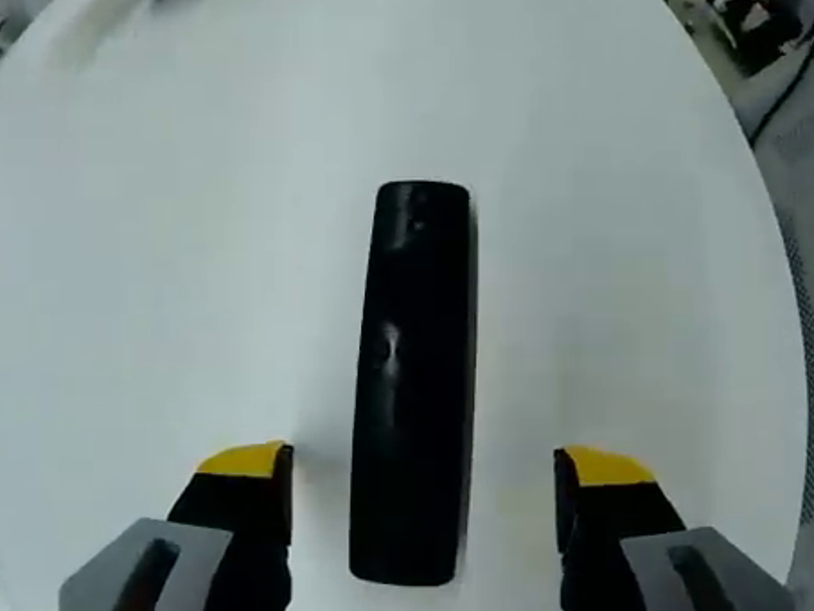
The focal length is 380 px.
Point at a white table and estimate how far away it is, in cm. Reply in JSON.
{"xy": [159, 265], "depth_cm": 14.9}
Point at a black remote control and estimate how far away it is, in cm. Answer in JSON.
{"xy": [412, 381], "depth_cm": 12.2}
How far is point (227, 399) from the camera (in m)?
0.131
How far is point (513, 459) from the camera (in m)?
0.126
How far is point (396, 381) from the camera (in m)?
0.122
